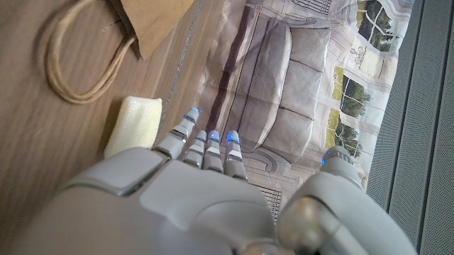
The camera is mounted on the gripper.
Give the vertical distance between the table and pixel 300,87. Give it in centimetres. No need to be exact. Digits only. 37
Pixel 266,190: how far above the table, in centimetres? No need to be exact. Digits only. 37
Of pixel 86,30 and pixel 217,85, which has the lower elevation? pixel 86,30
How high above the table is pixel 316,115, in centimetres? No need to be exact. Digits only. 46
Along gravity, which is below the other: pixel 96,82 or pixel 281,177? pixel 96,82
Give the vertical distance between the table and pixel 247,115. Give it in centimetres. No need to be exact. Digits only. 21
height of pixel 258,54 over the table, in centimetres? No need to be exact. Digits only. 19
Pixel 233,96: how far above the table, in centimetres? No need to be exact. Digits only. 14
